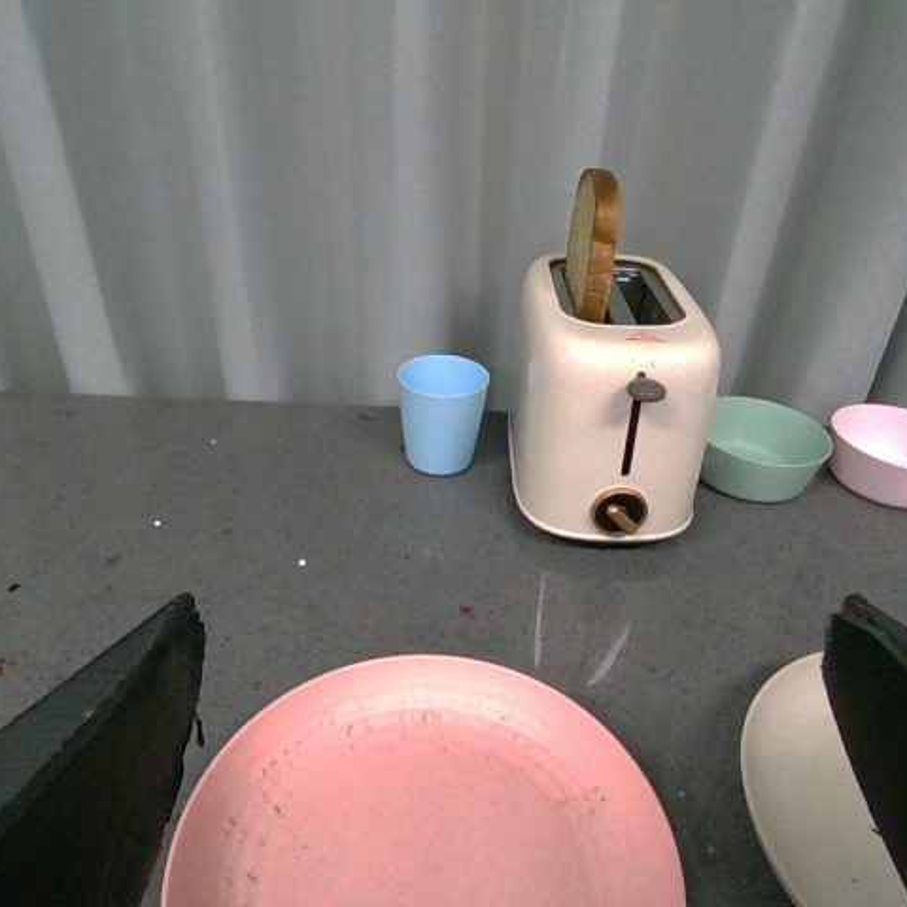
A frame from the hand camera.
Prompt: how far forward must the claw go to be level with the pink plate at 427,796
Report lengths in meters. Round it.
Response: 0.17 meters

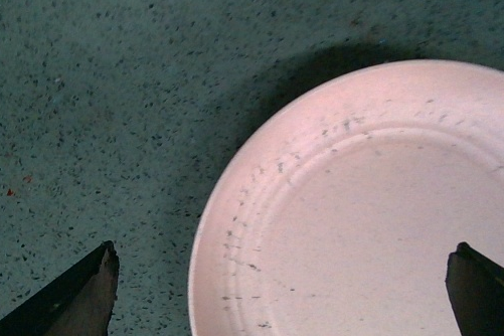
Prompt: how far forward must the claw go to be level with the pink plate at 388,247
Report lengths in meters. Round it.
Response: 0.09 meters

